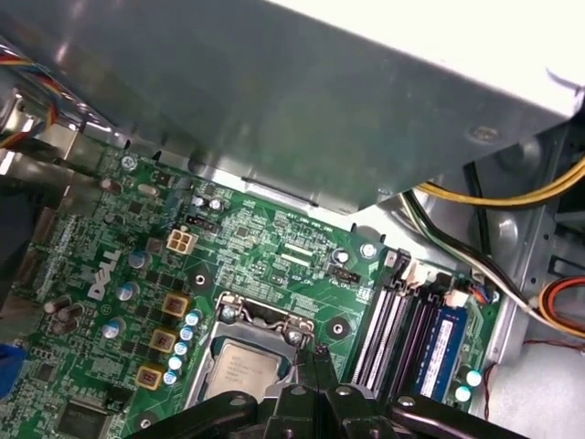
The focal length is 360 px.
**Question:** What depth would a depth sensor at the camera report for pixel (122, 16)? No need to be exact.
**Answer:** About 7 centimetres.

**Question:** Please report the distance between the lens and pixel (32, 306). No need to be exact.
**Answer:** The camera is 17 centimetres from pixel (32, 306).

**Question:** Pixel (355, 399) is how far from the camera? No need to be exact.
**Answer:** Pixel (355, 399) sits about 10 centimetres away.

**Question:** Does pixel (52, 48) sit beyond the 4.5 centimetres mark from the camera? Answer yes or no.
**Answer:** Yes

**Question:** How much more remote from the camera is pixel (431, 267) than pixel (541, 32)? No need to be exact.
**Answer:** Approximately 13 centimetres.

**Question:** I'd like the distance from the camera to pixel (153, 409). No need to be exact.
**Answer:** Roughly 18 centimetres.

